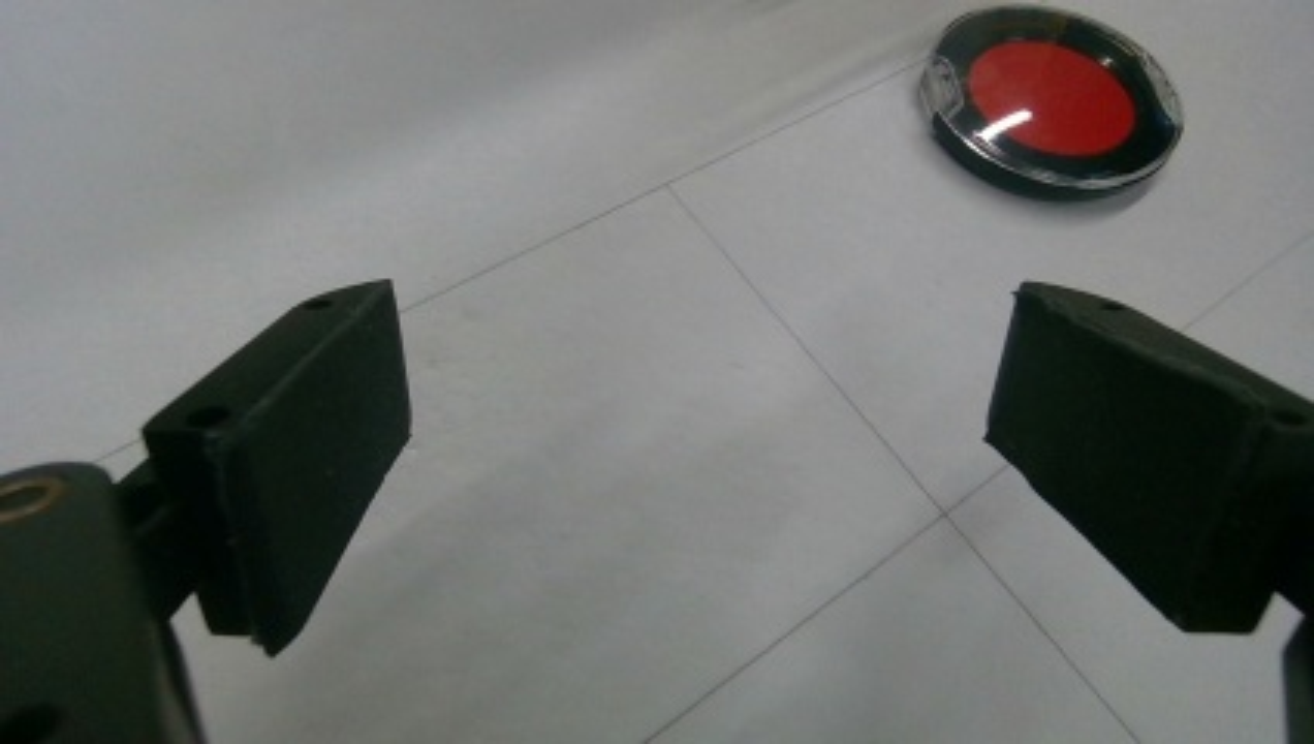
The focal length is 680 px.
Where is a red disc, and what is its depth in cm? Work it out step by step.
Pixel: (1042, 88)
Opposite edges: (970, 69), (1133, 128)
Apparent size = sqrt((1133 - 970)^2 + (128 - 69)^2) = 173 px
Physical size: about 4.1 cm
Depth = focal length * physical size / apparent size = 680 * 4.1 / 173 = 16.1 cm
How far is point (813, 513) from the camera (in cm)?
12.2
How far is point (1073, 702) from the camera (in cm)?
11.1
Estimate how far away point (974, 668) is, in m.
0.112
